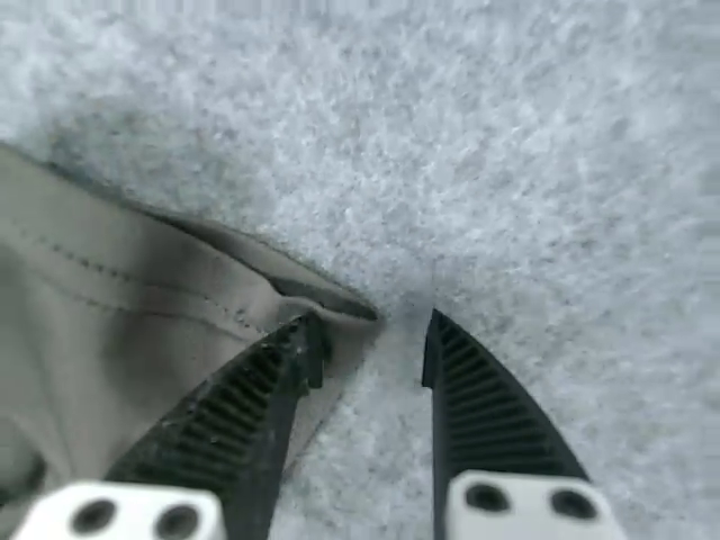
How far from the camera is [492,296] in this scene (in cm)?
12.4

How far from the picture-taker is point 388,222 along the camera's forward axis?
116mm

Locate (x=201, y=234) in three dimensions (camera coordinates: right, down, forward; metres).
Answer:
(-0.034, -0.006, 0.115)

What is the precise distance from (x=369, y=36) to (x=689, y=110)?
0.07 m

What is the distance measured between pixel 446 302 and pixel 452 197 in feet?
0.09

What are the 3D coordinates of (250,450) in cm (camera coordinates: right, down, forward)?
(-1.8, 3.3, 9.0)

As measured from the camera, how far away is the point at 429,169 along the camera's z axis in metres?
0.11

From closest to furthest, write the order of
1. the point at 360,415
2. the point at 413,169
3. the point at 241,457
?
the point at 241,457
the point at 413,169
the point at 360,415

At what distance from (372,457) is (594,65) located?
0.11 metres

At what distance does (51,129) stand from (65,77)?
12mm

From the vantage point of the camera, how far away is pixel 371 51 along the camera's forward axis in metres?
0.10

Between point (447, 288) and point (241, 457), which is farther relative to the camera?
point (447, 288)

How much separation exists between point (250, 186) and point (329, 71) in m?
0.03

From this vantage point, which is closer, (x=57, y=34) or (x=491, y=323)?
(x=57, y=34)

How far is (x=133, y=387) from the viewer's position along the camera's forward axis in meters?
0.13

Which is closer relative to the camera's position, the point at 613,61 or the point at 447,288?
the point at 613,61

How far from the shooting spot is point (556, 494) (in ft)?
0.25

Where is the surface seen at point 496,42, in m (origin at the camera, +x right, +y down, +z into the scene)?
(0.028, -0.043, 0.099)

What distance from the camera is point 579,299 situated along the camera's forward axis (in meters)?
0.12

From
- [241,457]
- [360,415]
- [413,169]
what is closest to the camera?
[241,457]

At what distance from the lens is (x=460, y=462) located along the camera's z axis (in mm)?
86

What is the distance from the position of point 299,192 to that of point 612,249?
0.07 m

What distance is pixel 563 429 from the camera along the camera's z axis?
141mm
